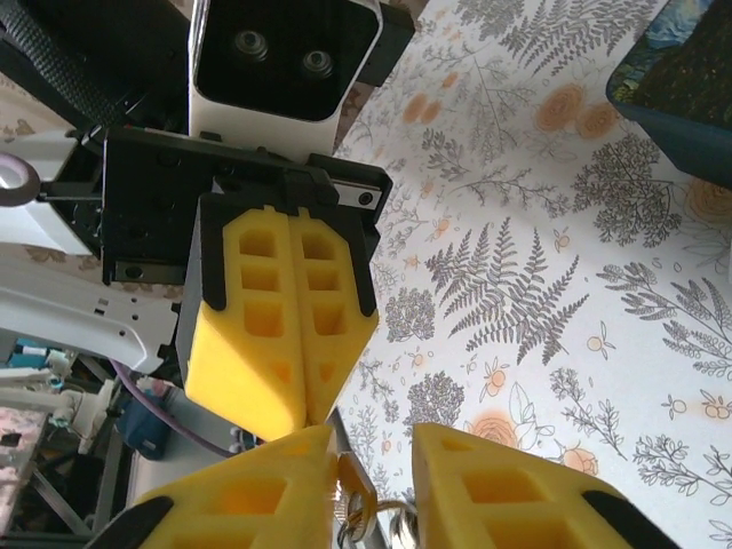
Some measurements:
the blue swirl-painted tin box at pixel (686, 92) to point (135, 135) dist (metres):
0.21
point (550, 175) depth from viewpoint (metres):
0.32
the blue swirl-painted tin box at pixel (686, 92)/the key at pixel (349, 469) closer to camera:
key
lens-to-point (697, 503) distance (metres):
0.19
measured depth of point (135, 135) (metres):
0.13
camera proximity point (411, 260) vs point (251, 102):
point (251, 102)
